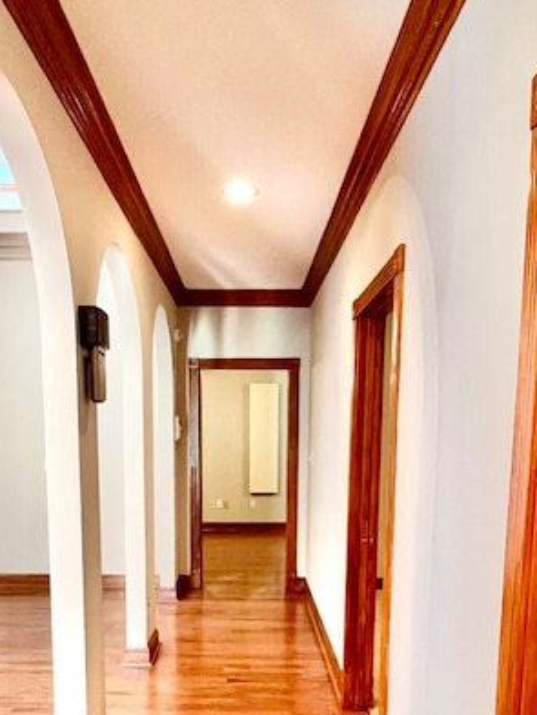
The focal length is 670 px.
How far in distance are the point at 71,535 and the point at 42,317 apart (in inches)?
29.6

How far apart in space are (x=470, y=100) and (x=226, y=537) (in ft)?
23.9

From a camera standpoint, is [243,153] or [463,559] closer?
[463,559]

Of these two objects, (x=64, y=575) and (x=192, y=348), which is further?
(x=192, y=348)

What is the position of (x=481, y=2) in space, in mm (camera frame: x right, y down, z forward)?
(452, -730, 1722)

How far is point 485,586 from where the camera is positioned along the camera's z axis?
143 centimetres

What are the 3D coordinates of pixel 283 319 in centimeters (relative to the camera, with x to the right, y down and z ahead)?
(10, -25, 575)

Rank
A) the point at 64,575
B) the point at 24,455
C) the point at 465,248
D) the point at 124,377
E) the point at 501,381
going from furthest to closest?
the point at 24,455 > the point at 124,377 > the point at 64,575 > the point at 465,248 > the point at 501,381

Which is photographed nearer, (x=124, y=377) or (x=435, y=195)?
(x=435, y=195)

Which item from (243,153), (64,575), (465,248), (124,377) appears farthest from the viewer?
(124,377)

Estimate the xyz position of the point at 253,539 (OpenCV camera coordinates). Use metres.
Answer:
(-0.19, 2.33, 8.24)

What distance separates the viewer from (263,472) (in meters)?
8.91

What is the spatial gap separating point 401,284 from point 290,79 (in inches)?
28.9

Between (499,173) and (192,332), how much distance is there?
14.4 feet

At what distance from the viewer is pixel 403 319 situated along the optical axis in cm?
239

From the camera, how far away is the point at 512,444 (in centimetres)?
134

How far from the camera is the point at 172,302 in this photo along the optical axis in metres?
5.29

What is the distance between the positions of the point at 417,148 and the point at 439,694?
5.22ft

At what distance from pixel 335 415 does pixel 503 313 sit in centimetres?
255

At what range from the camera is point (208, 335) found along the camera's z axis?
5.78 meters

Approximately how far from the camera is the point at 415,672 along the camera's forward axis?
191cm

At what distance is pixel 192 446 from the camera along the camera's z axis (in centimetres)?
562

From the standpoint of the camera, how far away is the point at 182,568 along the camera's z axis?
17.4 feet
